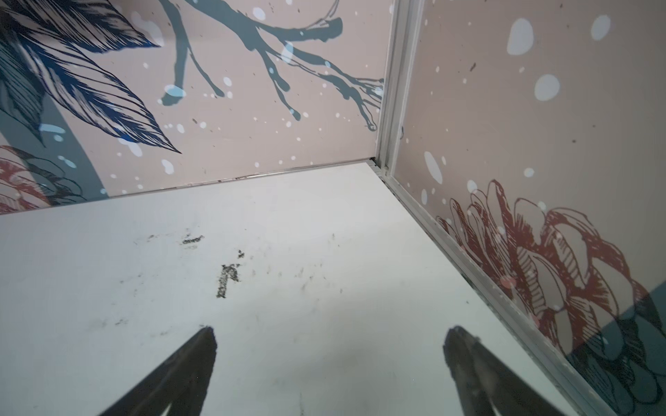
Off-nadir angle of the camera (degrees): 52 deg
